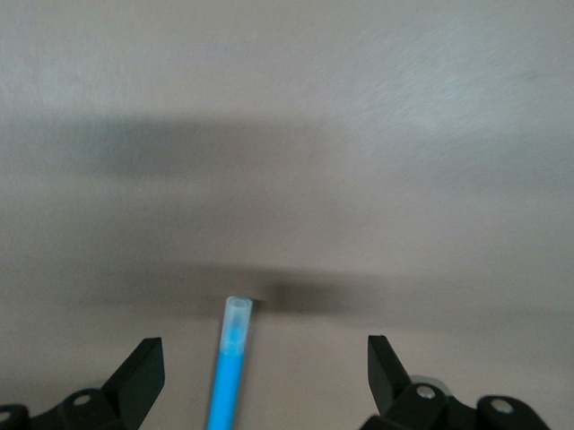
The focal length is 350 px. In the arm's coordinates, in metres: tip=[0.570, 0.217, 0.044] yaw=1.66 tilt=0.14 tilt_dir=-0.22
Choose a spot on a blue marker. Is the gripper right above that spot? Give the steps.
Blue marker: pixel (238, 306)
Where the gripper would land: (273, 296)
Gap right in the image ~ -0.021 m
Gap up in the image ~ -0.005 m
Image right, in the arm's axes = (cos(yaw), sin(yaw)) = (cos(1.66), sin(1.66)) = (-0.089, 0.996)
Image up, in the arm's axes = (-sin(yaw), cos(yaw)) = (-0.996, -0.089)
Move = gap right * image right + gap up * image up = -0.021 * (-0.089, 0.996) + (-0.005) * (-0.996, -0.089) = (0.007, -0.020) m
Goal = tip + move = (0.570, 0.217) + (0.007, -0.020) = (0.577, 0.197) m
Distance to move = sqrt(0.007**2 + (-0.020)**2) = 0.021 m
Lined up (within 0.02 m)? 0.021 >= 0.02, so no
